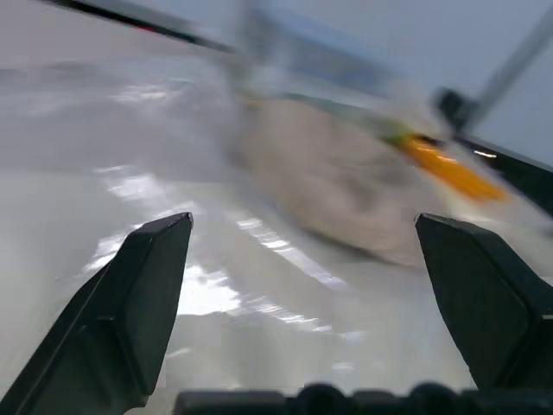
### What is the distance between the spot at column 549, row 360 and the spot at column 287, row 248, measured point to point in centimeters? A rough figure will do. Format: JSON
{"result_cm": 21}

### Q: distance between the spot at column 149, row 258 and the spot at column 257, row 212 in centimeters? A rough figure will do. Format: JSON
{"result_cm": 21}

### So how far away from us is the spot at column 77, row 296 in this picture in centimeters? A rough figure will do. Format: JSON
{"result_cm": 6}

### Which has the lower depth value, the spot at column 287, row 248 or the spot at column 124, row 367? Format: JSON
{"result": "spot at column 124, row 367"}

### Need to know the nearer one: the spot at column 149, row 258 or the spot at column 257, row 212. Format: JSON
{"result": "spot at column 149, row 258"}

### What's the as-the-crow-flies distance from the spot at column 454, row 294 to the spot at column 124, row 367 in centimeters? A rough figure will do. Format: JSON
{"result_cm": 8}

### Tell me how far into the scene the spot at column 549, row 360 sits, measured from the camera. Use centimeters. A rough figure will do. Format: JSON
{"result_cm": 6}

